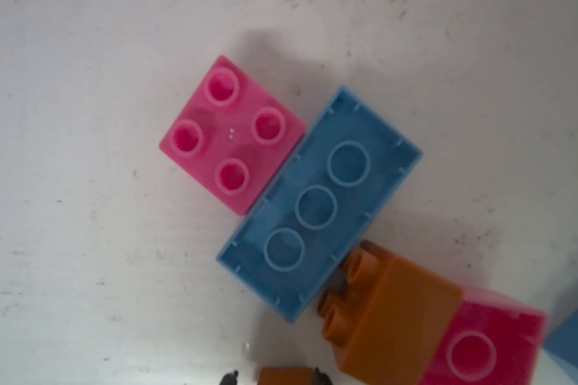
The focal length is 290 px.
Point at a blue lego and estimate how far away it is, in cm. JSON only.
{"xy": [336, 182], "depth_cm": 9.1}
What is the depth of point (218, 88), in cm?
8.4
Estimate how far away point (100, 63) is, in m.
0.10
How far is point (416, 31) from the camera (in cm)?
9.8
